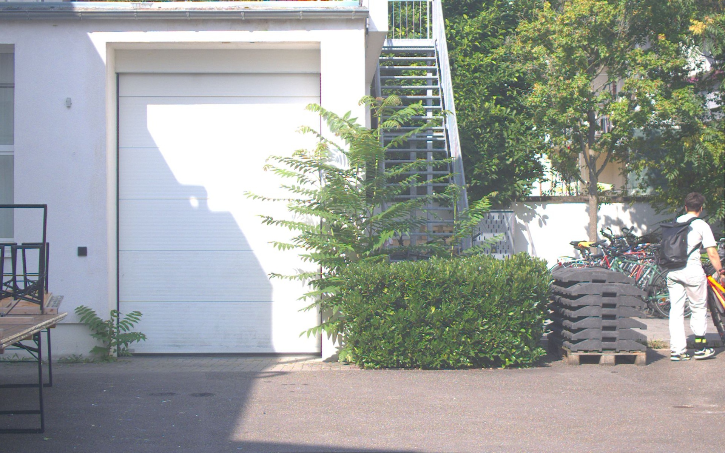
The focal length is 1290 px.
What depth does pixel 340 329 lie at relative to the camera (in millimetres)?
14518

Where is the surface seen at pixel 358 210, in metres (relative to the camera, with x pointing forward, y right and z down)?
(14.54, -0.02, -0.13)

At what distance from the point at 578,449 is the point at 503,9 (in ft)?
59.8

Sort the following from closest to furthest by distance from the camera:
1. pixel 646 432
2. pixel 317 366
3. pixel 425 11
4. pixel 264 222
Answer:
pixel 646 432, pixel 317 366, pixel 264 222, pixel 425 11

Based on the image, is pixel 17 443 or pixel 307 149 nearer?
pixel 17 443

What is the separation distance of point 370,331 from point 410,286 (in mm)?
596

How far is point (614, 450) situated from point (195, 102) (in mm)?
8411

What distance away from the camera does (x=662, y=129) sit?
24.1 meters

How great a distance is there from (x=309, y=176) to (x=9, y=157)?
357 cm

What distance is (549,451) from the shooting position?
845 centimetres

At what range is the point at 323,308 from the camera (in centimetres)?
1483

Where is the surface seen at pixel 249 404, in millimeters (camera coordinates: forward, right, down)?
(10382, -889, 1458)

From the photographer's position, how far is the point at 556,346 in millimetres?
14930

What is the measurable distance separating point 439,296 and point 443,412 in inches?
98.8

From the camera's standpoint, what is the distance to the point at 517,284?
509 inches

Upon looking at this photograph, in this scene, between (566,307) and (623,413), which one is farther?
(566,307)

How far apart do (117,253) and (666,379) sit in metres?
6.27

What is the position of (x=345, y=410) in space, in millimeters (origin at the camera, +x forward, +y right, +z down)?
(10277, -116, 1485)

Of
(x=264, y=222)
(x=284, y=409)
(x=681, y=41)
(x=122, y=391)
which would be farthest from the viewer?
(x=681, y=41)

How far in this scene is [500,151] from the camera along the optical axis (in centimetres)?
2540

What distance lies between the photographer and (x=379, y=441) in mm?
8852

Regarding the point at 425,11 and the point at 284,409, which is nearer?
the point at 284,409

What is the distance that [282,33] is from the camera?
48.4 feet
